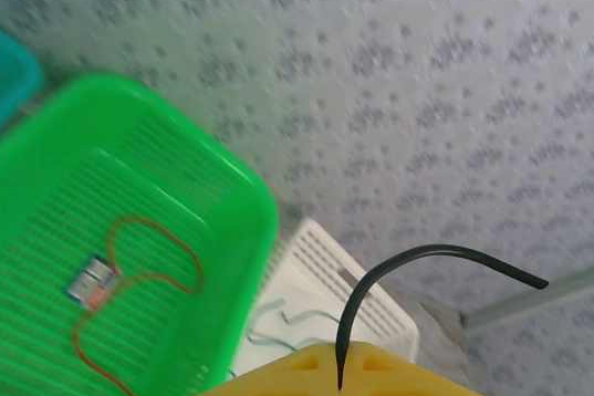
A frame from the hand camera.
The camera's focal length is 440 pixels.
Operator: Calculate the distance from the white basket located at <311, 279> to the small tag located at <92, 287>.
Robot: The white basket located at <311, 279> and the small tag located at <92, 287> sit about 0.308 metres from each other.
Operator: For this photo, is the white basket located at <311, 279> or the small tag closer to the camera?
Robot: Of the white basket located at <311, 279> and the small tag, the shallower in depth is the small tag.
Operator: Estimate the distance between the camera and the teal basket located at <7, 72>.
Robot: The z-distance from the camera to the teal basket located at <7, 72> is 0.388 metres.
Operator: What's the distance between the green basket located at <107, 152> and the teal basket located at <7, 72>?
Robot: Between the green basket located at <107, 152> and the teal basket located at <7, 72>, the distance is 0.141 metres.
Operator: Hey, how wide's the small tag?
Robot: The physical width of the small tag comes out to 0.048 metres.
